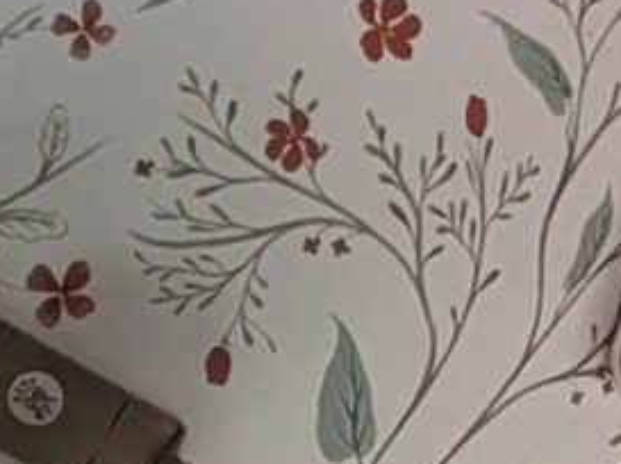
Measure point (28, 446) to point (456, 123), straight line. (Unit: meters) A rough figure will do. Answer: around 0.12 meters
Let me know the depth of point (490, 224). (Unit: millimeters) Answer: around 181 millimeters
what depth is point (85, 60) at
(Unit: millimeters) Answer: around 152 millimeters
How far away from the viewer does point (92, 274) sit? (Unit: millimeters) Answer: around 152 millimeters
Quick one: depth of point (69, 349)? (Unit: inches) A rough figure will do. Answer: around 6 inches
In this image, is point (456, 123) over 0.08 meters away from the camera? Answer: yes
